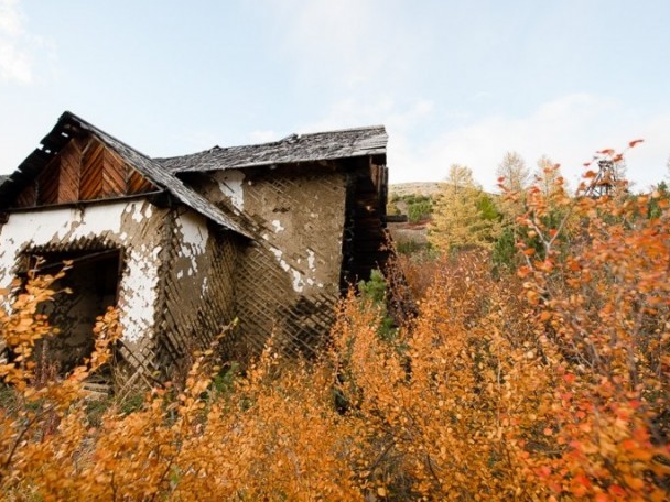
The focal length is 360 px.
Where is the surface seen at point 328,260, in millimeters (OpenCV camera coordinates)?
(-184, 207, 8338)

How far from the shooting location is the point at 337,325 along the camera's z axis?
758 centimetres

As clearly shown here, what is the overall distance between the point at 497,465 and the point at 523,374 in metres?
0.82

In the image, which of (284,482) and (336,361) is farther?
(336,361)

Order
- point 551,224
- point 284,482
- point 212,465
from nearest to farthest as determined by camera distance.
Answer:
point 212,465 → point 284,482 → point 551,224

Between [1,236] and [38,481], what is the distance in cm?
843

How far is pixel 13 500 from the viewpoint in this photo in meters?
2.64

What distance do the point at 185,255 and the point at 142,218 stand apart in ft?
3.57

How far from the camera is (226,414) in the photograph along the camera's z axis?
5.18 metres

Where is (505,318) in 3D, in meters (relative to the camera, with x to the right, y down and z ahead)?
(2.54, 1.01, 5.68)

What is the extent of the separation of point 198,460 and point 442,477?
1.74m

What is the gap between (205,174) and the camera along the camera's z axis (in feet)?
29.9

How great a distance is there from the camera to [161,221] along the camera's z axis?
6471mm

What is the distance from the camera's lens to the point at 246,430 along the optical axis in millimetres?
3227

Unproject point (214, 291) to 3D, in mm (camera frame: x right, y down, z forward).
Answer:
(-2666, 871, 7639)

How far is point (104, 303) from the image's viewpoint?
338 inches

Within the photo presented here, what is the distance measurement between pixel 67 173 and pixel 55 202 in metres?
0.69

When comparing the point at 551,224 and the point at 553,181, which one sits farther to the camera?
the point at 551,224

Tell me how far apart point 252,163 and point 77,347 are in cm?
589

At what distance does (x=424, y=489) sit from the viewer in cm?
280

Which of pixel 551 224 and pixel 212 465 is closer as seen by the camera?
pixel 212 465

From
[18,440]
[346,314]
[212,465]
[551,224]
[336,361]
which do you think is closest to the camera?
[18,440]

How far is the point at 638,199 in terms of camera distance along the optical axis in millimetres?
2391
